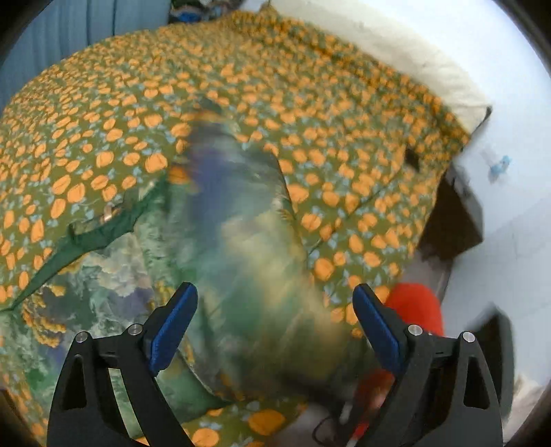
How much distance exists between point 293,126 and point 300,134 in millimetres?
34

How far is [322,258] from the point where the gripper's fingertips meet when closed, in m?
0.245

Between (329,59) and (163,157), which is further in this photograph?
(329,59)

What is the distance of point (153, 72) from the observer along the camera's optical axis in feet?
1.657

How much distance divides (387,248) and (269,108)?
49.2 centimetres

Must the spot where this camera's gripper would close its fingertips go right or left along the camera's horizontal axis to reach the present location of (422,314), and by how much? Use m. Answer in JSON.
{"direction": "right", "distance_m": 0.275}

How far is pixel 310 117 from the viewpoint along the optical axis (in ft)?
1.914

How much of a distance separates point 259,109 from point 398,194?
18.41 inches

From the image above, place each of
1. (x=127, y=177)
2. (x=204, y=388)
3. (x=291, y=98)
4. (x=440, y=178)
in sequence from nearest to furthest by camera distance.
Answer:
1. (x=204, y=388)
2. (x=127, y=177)
3. (x=291, y=98)
4. (x=440, y=178)

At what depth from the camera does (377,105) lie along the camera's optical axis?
75.4 cm

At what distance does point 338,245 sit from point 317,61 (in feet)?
3.146

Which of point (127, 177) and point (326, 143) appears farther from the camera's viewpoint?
point (326, 143)

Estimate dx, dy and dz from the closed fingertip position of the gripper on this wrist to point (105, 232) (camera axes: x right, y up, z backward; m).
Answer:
(-0.262, 0.029, -0.126)

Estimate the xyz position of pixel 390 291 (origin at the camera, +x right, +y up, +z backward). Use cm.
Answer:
(24.4, -12.9, -38.7)

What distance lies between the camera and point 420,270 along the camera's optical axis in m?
1.154

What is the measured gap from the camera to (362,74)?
765mm

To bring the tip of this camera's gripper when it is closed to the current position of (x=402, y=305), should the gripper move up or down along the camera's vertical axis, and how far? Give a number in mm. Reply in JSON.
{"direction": "down", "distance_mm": 115}

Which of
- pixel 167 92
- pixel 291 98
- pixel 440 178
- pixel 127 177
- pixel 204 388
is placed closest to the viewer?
pixel 204 388

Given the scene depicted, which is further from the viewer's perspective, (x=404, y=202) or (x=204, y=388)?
(x=404, y=202)

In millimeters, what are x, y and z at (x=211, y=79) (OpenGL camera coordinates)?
(-209, 502, -562)

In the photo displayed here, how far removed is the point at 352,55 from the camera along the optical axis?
748mm

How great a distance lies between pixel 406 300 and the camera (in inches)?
13.75

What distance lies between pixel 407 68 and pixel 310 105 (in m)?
0.766

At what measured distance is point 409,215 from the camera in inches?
20.49

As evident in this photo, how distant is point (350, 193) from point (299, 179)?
0.420ft

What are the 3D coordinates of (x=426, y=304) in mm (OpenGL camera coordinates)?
(293, -144, -313)

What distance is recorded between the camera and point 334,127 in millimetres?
598
